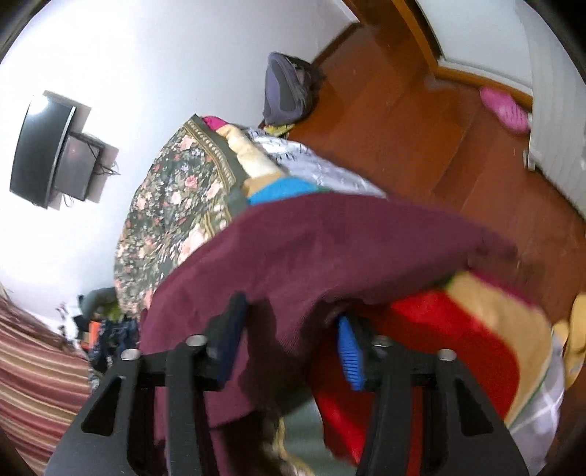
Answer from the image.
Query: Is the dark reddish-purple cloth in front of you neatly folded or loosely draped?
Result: Loosely draped
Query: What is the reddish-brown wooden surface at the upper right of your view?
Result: The floor
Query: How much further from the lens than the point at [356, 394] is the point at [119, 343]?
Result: Roughly 33.4 centimetres.
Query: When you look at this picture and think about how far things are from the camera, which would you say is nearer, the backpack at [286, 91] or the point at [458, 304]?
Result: The point at [458, 304].
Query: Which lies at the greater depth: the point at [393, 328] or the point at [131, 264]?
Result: The point at [131, 264].
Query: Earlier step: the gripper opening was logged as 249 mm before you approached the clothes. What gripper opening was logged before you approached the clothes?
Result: The gripper opening was logged as 249 mm.
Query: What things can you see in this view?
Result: Maroon garment, patterned fabrics, a bag, dark boxy objects on the wall, wooden floor, gripper fingers
